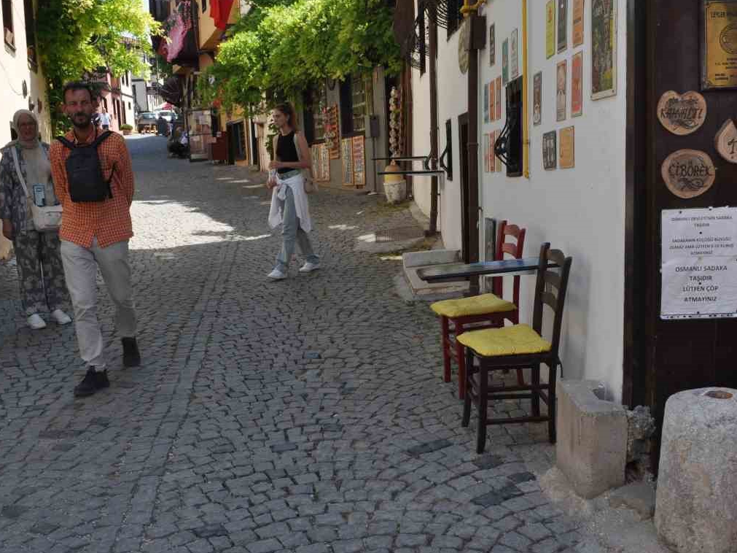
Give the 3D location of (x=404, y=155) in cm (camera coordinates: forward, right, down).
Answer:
(1526, 60, -196)

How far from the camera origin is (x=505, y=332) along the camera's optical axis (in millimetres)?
4880

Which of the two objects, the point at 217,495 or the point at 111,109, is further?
the point at 111,109

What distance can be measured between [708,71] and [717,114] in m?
0.17

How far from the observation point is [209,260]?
465 inches

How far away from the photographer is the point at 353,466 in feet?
15.2

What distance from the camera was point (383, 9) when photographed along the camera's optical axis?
49.3ft

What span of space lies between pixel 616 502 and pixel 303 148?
6466 millimetres

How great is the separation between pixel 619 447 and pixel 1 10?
461 inches

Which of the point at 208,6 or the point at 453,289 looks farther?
the point at 208,6

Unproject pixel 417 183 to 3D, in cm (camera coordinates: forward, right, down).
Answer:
(1494, 78, -148)

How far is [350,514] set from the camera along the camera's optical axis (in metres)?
4.07

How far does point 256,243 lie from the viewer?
13.2m

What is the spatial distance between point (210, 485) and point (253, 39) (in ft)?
58.7

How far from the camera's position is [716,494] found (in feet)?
10.8

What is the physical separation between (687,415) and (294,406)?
288 centimetres

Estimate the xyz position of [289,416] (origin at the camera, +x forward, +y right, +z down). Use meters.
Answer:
(5.49, -0.47, 0.83)

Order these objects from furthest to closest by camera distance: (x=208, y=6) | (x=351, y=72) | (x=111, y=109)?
(x=111, y=109) > (x=208, y=6) > (x=351, y=72)

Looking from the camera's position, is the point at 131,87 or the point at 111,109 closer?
the point at 111,109

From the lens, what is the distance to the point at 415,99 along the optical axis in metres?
14.5

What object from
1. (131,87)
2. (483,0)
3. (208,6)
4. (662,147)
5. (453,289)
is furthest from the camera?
(131,87)

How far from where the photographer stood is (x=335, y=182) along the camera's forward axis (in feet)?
71.9

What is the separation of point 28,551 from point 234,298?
543cm
